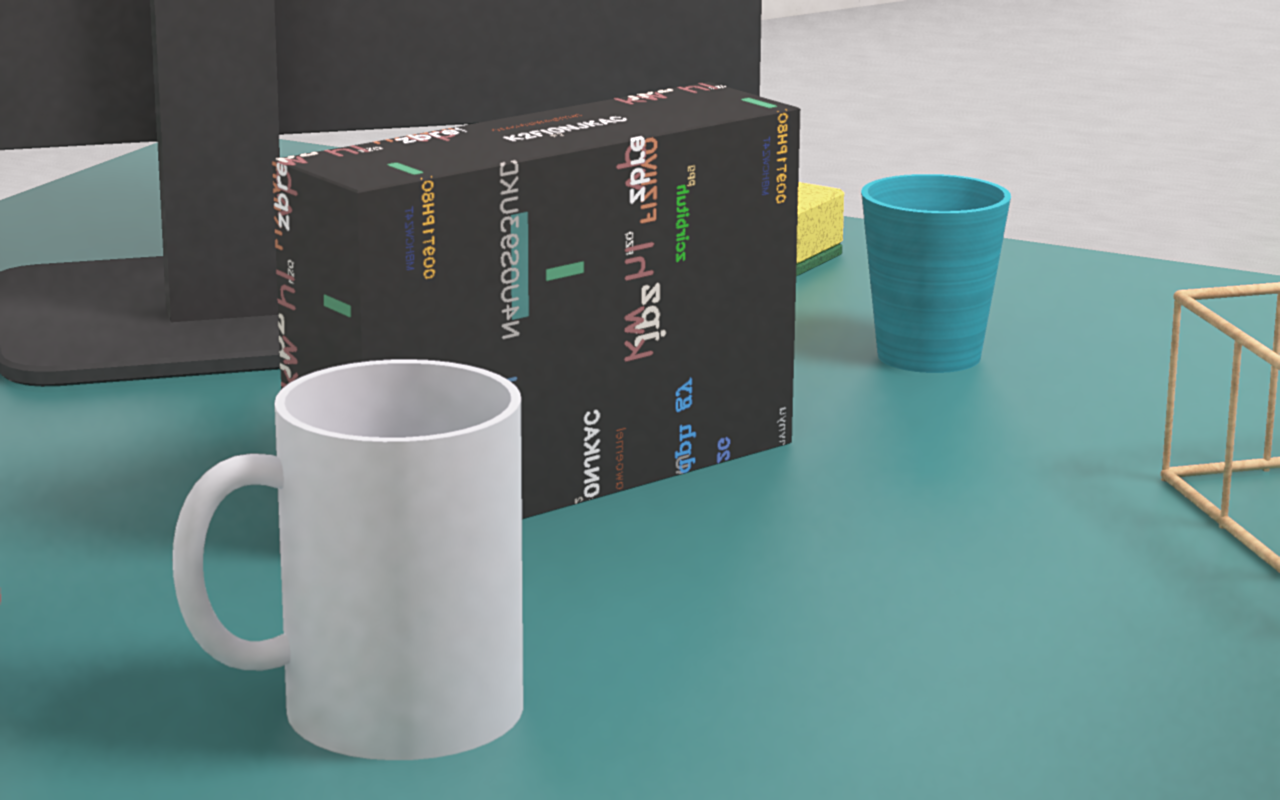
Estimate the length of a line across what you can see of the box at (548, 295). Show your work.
True size ≈ 15.9 cm
Endpoints: (517, 116), (585, 501)
Size in pixels = √((585 - 517)² + (501 - 116)²) = 391 px
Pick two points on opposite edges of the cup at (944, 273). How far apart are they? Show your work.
True size ≈ 5.9 cm
Endpoints: (869, 273), (996, 273)
Size in pixels = 996 - 869 = 127 px
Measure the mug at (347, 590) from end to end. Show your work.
True size ≈ 13.3 cm
Endpoints: (345, 365), (349, 755)
Size in pixels = √((349 - 345)² + (755 - 365)²) = 390 px
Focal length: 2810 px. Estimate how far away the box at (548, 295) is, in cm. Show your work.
Depth = focal length · true size / size in pixels = 2810 · 15.9 / 391 = 114.3 cm
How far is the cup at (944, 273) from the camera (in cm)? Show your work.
Depth = focal length · true size / size in pixels = 2810 · 5.9 / 127 = 130.5 cm
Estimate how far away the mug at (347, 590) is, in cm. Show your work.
Depth = focal length · true size / size in pixels = 2810 · 13.3 / 390 = 95.8 cm
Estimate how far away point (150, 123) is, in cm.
133.7
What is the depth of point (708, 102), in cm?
117.7
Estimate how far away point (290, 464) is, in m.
0.917
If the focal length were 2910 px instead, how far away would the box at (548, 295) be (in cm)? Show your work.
Depth = focal length · true size / size in pixels = 2910 · 15.9 / 391 = 118.3 cm
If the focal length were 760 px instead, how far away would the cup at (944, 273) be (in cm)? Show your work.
Depth = focal length · true size / size in pixels = 760 · 5.9 / 127 = 35.3 cm
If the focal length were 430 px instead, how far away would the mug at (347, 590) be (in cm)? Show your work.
Depth = focal length · true size / size in pixels = 430 · 13.3 / 390 = 14.7 cm
